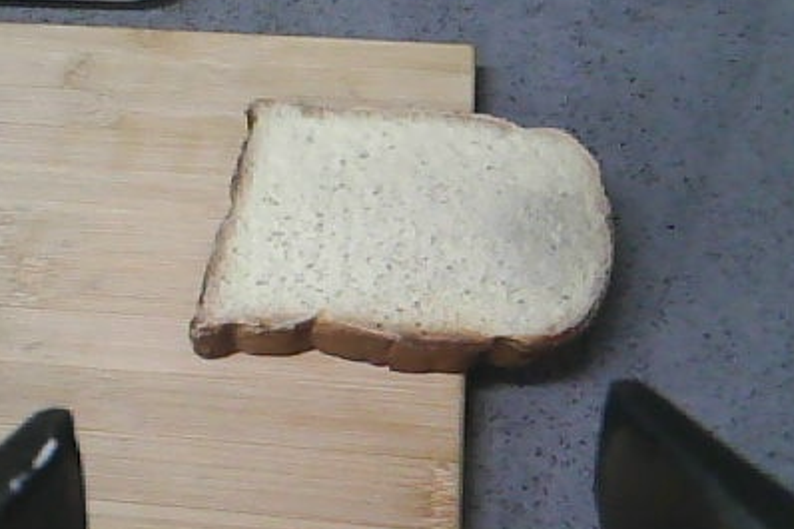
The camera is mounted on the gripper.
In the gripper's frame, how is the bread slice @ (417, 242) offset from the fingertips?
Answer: You'd move 0.026 metres right, 0.062 metres down and 0.216 metres forward.
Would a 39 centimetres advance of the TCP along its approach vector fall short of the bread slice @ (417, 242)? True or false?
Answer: false
